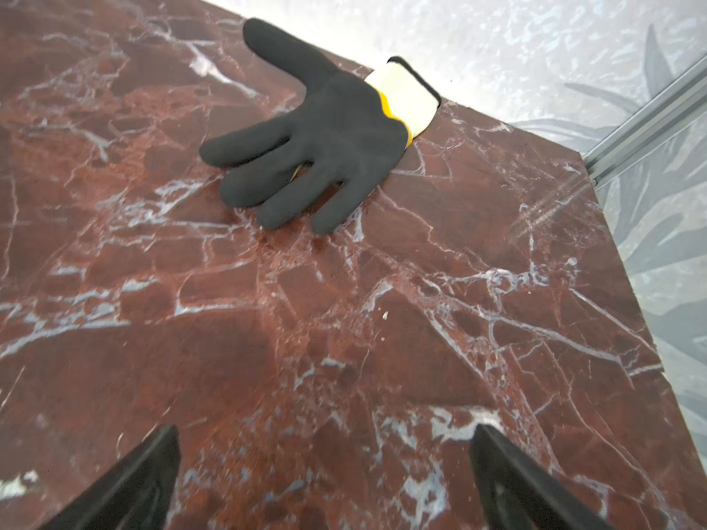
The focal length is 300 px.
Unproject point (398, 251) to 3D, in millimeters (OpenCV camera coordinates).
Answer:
(34, -9, 237)

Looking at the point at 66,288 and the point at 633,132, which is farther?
the point at 633,132

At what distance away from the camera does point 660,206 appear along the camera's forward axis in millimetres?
389

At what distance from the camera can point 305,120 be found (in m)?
0.229

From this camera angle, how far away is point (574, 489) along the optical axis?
0.198 m

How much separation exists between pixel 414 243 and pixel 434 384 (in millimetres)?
101

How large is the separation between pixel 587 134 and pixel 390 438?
0.472 metres

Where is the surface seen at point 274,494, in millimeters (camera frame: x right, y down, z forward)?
(-39, 103, 140)

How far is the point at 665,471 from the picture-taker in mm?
229

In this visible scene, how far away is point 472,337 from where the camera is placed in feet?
0.735

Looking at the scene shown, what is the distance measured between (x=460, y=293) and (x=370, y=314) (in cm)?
7.9

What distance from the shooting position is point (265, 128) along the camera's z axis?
21.9 cm

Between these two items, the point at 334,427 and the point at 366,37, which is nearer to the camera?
the point at 334,427

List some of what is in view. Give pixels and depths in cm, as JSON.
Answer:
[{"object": "black glove", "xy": [322, 138], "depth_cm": 22.7}]

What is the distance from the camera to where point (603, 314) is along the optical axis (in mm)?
284

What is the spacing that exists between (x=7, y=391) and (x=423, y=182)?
30.4 centimetres

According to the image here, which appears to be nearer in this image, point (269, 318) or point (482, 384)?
point (269, 318)

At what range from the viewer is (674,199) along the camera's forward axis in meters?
0.378
